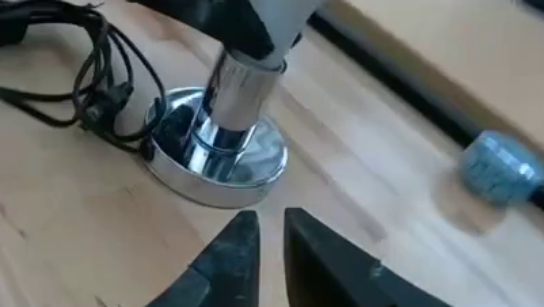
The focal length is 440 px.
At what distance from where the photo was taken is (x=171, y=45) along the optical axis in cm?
38.4

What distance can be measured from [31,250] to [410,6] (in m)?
0.622

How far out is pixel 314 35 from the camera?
0.513 metres

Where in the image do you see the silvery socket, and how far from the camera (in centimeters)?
(215, 155), 26.9 centimeters

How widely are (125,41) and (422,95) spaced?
30.3 cm

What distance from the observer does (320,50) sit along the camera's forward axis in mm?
487

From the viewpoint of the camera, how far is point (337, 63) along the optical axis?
47.9 cm

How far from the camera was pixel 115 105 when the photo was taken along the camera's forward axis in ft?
0.908

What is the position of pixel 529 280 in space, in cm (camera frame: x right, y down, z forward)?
(17.9, 8.8, 31.9)

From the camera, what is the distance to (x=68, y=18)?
31.5 centimetres

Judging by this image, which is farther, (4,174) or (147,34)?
(147,34)

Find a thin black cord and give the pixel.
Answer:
[56,14]

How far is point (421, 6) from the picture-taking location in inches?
27.06

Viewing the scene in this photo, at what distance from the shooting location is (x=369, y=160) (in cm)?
36.3

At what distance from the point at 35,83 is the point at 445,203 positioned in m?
0.314

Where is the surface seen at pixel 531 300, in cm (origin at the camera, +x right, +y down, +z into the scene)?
(17.1, 9.8, 30.4)

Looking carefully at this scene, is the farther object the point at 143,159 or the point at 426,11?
the point at 426,11

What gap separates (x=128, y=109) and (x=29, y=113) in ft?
0.210

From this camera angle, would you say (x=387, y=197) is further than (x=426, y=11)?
No
